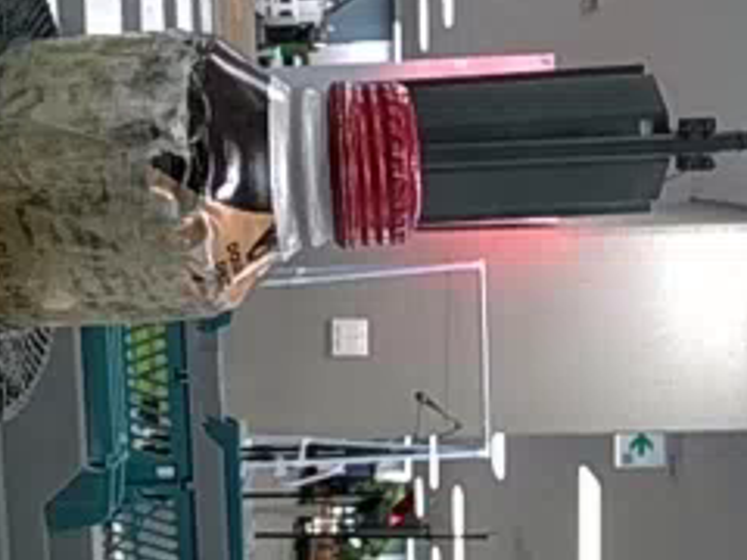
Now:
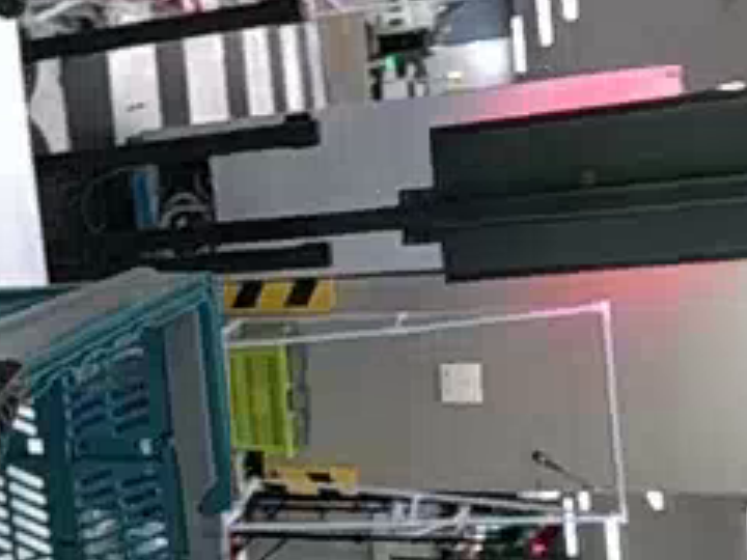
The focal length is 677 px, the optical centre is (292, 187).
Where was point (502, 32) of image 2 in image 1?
[384, 35]
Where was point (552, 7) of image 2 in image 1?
[431, 13]
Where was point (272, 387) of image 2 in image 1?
hidden
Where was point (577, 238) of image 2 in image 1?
[471, 187]
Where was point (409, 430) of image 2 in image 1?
[299, 382]
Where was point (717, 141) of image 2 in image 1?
[590, 107]
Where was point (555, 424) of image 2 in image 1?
[432, 374]
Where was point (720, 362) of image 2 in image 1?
[573, 317]
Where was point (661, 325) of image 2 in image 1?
[527, 284]
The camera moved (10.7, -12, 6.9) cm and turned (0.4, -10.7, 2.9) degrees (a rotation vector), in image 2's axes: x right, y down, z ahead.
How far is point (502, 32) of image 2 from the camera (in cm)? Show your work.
In image 1: (384, 35)
Lens distortion: small
With the camera's turn undone = (384, 35) rotated by (-0.4, 10.7, -2.9) degrees = (509, 26)
Shift in x = 509 - 502 = 7 px, too small to triangulate
Depth by eye ≈ 799.1 cm
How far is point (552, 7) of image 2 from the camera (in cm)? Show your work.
In image 1: (431, 13)
Lens distortion: small
With the camera's turn undone = (431, 13) rotated by (-0.4, 10.7, -2.9) degrees = (560, -2)
Shift in y = -2 - 7 = -9 px, too small to triangulate
Depth by eye ≈ 710.2 cm
